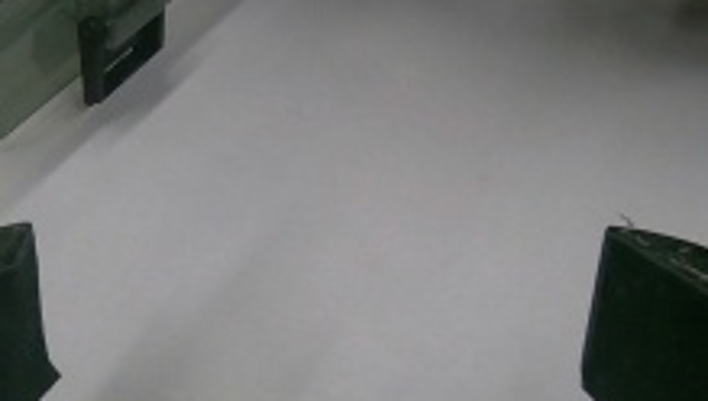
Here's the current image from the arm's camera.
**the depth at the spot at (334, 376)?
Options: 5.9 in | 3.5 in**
5.9 in

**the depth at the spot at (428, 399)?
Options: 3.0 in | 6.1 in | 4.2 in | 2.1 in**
6.1 in

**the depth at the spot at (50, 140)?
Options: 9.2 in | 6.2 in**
6.2 in

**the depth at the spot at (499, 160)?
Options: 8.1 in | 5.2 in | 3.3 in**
8.1 in

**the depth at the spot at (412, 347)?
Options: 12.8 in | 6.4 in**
6.4 in

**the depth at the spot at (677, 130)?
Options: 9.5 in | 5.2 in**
9.5 in

